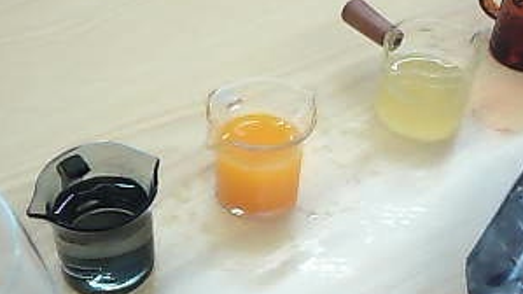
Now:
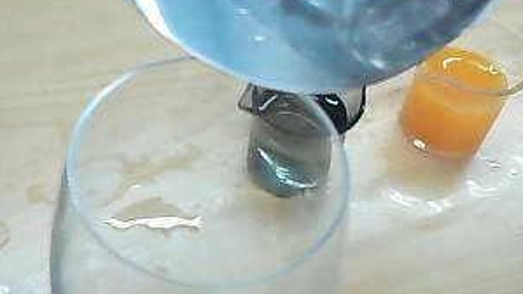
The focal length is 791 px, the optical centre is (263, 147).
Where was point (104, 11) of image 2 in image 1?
out of view
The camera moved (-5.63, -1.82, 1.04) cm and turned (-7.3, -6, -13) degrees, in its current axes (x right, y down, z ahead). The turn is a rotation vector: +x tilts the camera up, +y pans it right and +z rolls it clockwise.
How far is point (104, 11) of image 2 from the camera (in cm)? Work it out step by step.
In image 1: out of view, so can't triangulate
Depth ≈ 48.2 cm
